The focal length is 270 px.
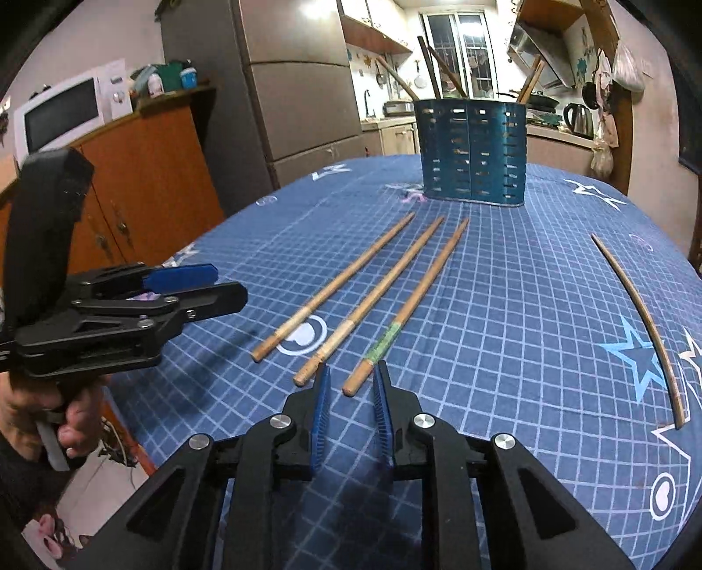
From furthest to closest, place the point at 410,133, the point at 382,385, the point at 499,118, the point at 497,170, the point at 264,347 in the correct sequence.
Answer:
the point at 410,133 > the point at 497,170 > the point at 499,118 > the point at 264,347 > the point at 382,385

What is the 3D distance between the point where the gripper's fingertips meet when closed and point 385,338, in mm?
35

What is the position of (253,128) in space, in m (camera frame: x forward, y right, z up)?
(0.685, -0.301, 0.531)

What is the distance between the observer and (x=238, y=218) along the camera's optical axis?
16.97 inches

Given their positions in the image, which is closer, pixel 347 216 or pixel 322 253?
pixel 322 253

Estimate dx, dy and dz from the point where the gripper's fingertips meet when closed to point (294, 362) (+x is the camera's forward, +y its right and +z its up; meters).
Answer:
(0.028, -0.035, -0.002)

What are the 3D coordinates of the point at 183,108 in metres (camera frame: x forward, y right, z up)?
(0.600, -0.556, 0.633)

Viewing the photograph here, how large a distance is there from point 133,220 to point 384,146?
1.404m

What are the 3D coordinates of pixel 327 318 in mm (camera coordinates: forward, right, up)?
(184, -16, -14)

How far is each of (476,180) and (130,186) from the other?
85.4 centimetres

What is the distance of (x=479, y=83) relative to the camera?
214.7cm

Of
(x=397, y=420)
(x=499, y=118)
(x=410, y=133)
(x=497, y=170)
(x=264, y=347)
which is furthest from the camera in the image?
(x=410, y=133)

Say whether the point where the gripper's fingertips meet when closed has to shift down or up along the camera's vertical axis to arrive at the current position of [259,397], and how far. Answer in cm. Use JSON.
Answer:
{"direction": "down", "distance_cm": 1.9}

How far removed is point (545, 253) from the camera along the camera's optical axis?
200 millimetres

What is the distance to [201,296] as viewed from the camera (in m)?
0.135

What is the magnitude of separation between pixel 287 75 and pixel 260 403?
94.3cm

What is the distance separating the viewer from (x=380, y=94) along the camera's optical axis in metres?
2.344

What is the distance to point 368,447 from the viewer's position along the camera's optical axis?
0.109m

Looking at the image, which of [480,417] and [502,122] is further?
[502,122]

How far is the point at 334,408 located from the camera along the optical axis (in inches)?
5.04

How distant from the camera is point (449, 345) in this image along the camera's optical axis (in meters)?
0.147

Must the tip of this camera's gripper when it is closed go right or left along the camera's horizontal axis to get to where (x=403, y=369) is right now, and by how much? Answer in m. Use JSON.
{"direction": "right", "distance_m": 0.027}

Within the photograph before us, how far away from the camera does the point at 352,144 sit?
1028 millimetres

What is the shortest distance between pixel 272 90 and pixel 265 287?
0.765m

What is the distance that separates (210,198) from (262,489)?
987 mm

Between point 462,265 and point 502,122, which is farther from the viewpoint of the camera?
point 502,122

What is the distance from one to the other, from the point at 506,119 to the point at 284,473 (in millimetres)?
364
